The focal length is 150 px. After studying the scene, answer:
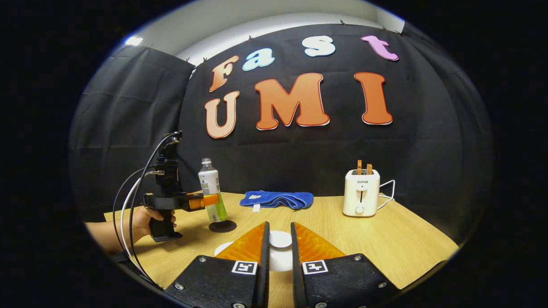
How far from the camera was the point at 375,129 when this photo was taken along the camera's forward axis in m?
0.483

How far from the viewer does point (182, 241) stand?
0.869 feet

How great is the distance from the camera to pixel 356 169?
1.789ft

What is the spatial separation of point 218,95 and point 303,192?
2.790 feet

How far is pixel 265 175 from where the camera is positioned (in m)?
0.717

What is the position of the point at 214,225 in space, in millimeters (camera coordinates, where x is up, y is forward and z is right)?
(-268, 391, -202)

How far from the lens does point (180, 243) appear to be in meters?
0.251

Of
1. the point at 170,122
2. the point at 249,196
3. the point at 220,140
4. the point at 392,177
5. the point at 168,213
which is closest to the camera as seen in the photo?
the point at 168,213

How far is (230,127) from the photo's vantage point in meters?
0.774

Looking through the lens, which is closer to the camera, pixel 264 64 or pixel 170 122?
pixel 264 64

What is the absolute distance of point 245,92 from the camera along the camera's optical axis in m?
0.742

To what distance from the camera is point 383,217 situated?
30.7cm

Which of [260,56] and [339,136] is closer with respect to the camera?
[339,136]

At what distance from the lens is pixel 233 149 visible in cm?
77.7

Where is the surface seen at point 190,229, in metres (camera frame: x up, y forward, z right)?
(-0.277, 0.346, -0.278)

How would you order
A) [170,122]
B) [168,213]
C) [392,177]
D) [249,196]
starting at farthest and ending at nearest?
1. [170,122]
2. [249,196]
3. [392,177]
4. [168,213]

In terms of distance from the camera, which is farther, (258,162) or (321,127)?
(258,162)

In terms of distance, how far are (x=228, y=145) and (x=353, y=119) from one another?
2.172 feet

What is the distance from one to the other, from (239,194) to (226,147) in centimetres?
31.5

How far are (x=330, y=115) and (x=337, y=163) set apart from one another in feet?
0.783

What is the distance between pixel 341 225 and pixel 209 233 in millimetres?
398

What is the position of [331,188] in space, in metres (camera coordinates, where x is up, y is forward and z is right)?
(-0.176, 0.603, 0.262)

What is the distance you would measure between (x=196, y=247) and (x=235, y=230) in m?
0.143
